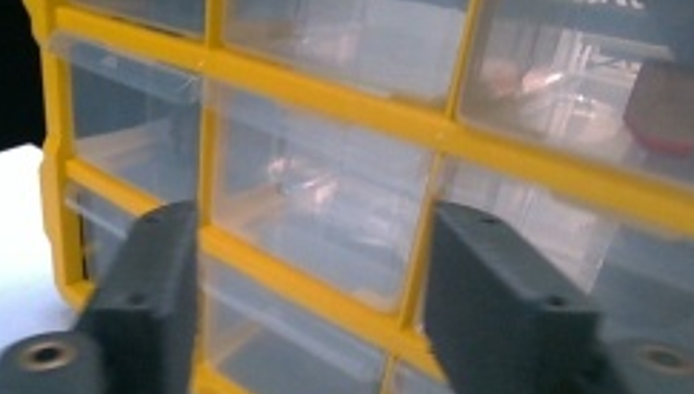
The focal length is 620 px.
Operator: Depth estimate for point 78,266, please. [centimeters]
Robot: Estimated at 41.6 centimeters.
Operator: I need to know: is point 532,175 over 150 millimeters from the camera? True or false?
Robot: True
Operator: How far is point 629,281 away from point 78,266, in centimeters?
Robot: Around 34.6 centimeters, point to point.
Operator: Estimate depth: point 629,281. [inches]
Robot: Roughly 8.3 inches from the viewpoint.
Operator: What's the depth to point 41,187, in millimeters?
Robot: Roughly 391 millimeters.
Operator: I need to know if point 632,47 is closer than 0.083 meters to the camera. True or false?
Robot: False
